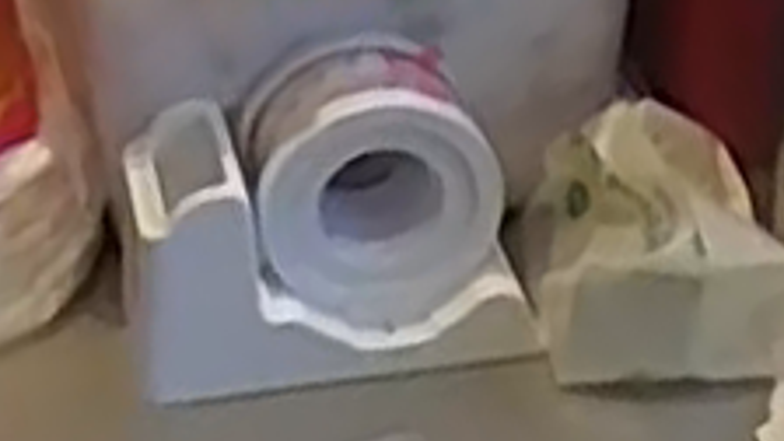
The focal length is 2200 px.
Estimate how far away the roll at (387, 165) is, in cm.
84.1
